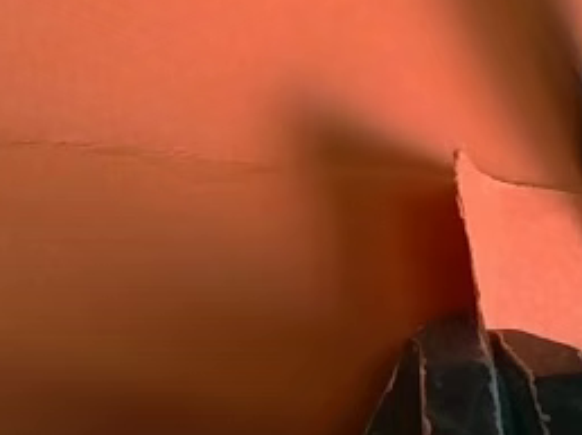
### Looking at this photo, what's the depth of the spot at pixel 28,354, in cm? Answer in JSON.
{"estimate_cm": 8.0}

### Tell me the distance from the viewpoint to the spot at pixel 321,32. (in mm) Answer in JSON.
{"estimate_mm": 107}

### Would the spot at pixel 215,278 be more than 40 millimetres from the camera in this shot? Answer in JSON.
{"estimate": true}

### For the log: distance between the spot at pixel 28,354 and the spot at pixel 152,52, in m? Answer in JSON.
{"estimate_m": 0.033}

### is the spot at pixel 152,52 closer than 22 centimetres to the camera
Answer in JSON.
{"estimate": true}

